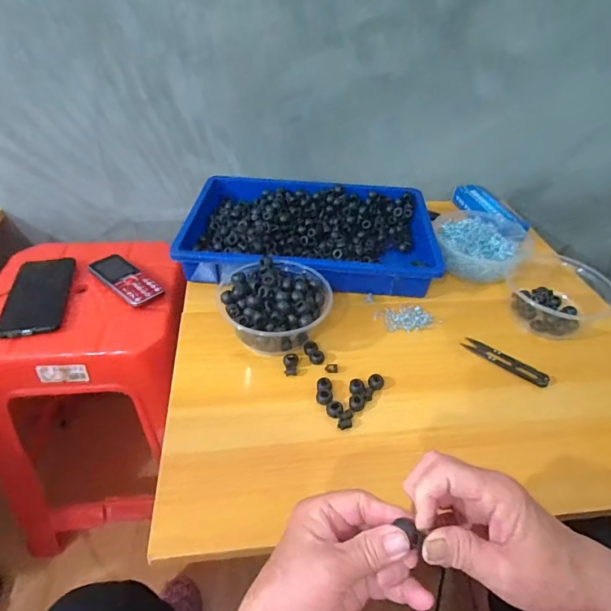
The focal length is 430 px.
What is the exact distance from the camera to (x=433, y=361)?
52.1 centimetres

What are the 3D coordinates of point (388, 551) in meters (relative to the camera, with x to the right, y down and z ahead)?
(0.050, 0.147, 0.261)

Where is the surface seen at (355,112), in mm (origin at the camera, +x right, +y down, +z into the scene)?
(82, -322, 718)

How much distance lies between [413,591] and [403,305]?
1.248 feet

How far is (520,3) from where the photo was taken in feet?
2.13

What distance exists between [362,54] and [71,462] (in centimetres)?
99.3

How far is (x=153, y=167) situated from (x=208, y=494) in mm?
564

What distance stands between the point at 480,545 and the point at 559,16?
0.78 m

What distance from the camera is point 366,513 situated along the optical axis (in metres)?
0.29

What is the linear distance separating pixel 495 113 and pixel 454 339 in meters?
0.47

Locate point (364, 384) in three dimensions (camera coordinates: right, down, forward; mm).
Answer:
(65, 89, 485)

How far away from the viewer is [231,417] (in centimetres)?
45.8

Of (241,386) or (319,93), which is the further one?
(319,93)

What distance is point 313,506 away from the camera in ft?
0.96

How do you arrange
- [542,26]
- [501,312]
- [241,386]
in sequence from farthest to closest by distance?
1. [542,26]
2. [501,312]
3. [241,386]

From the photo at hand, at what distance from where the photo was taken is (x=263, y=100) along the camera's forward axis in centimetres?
69.2

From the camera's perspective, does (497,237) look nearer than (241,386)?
No

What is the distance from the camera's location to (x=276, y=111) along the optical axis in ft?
2.31

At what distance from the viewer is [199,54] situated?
0.64 meters

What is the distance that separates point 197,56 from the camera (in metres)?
0.64

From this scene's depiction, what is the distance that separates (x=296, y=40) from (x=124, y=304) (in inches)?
18.18

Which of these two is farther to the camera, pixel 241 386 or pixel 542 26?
pixel 542 26

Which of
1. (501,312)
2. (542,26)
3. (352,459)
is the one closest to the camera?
(352,459)
